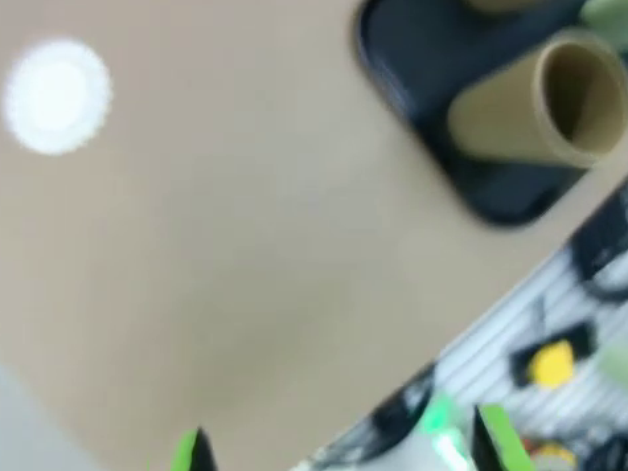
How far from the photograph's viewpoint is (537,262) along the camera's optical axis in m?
0.447

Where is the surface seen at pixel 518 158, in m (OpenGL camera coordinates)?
(0.156, 0.060, -0.344)

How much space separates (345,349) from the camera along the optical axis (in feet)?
1.399

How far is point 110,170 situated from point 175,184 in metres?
0.057

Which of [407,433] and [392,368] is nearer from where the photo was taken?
[392,368]

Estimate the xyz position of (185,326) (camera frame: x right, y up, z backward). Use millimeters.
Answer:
(-111, -78, -401)

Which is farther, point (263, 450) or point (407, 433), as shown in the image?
point (407, 433)

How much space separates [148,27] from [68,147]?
0.122m

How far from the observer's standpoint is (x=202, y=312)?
40.2 cm

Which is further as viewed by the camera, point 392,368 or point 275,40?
point 392,368

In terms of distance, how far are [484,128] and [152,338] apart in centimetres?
32.4

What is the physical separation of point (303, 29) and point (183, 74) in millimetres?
108

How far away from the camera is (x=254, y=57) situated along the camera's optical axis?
1.257 feet

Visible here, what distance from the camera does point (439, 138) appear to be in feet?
1.363

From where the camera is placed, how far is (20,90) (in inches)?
13.84

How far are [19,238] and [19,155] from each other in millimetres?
72

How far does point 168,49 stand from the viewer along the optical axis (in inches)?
14.60

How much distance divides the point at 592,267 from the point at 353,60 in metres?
0.468

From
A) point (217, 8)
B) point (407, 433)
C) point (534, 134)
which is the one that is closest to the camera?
point (534, 134)

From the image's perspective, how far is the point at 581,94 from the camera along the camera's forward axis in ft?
1.070

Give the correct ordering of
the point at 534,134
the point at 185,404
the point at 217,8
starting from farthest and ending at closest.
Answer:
the point at 185,404
the point at 217,8
the point at 534,134

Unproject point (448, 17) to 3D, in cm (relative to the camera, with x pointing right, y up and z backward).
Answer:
(12.4, 20.2, -40.5)

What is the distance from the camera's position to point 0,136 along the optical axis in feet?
1.159
